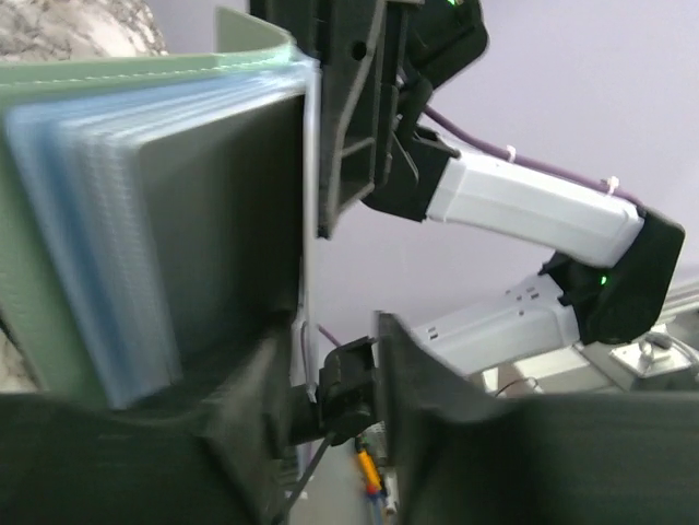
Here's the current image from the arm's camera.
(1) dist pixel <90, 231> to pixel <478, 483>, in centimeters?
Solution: 7.5 centimeters
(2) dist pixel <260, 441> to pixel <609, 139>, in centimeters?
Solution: 70.9 centimeters
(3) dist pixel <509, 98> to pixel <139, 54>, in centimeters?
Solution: 47.5 centimeters
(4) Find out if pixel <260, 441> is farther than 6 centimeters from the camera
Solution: yes
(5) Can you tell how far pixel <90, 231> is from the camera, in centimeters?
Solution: 7.7 centimeters
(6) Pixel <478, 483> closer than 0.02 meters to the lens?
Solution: no
